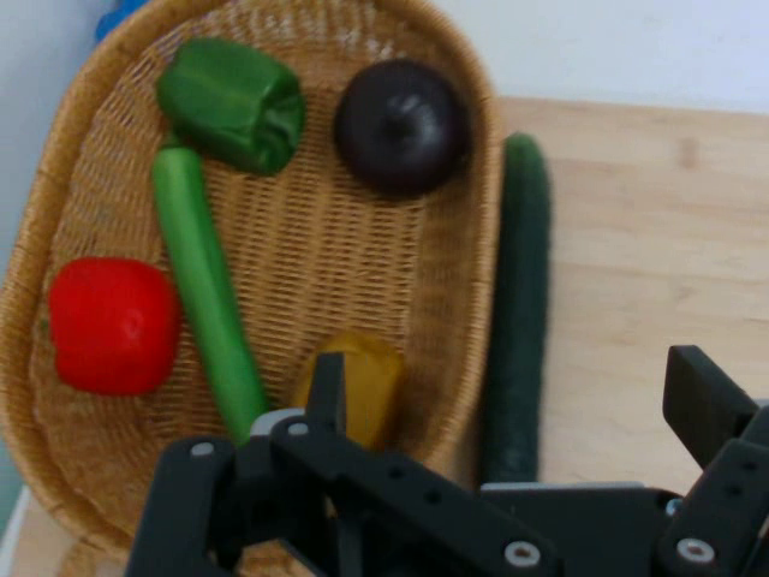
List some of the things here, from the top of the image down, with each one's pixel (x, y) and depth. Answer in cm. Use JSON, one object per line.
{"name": "green bell pepper", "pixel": [245, 108], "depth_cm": 43.8}
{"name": "dark purple eggplant", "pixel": [401, 129], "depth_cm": 41.4}
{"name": "wicker basket", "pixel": [313, 255], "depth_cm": 46.3}
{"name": "long green vegetable", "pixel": [204, 286], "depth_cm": 43.3}
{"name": "red bell pepper", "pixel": [115, 322], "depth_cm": 38.8}
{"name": "dark green cucumber", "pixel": [517, 350], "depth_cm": 40.3}

